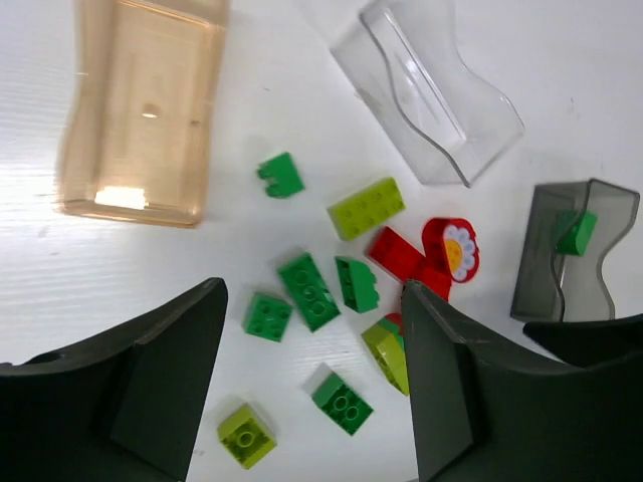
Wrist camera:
**Distance of the yellow-green brick at (x=246, y=435) from the lens (millimeters)?**
326

**How far away does the tan tub at (x=141, y=110) sit from the point where this was shot (millimeters)?**
286

**How far is the dark grey tub at (x=573, y=271) from me, looking through this camera (millimeters)?**
454

